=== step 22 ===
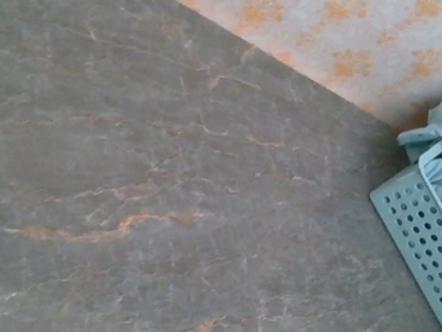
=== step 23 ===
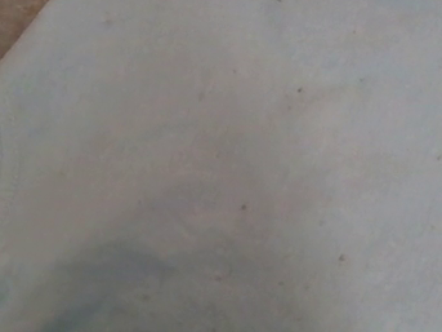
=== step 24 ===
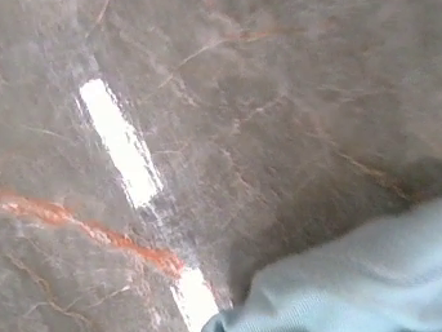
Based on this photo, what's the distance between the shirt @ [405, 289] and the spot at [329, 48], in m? 0.059
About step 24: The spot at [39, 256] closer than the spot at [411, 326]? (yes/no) no
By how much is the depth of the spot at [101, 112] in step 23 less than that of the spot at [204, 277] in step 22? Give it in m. 0.235
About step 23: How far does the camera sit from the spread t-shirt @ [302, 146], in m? 0.226
